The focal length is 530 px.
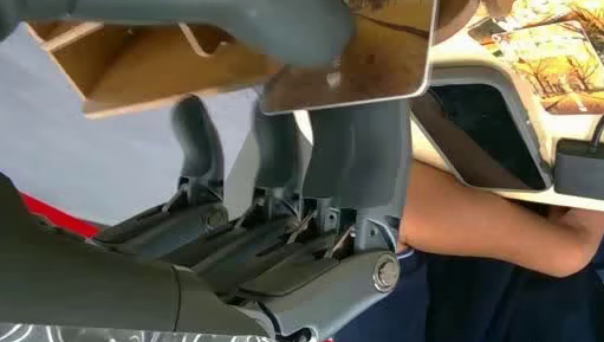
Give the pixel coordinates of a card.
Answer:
[381,6]

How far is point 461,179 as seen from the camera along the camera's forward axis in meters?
0.435

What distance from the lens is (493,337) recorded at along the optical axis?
0.482 metres

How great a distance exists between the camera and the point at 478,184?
1.425 ft

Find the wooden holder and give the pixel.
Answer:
(161, 66)

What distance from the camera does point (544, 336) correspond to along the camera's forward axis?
495mm

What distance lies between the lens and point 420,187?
0.421 meters
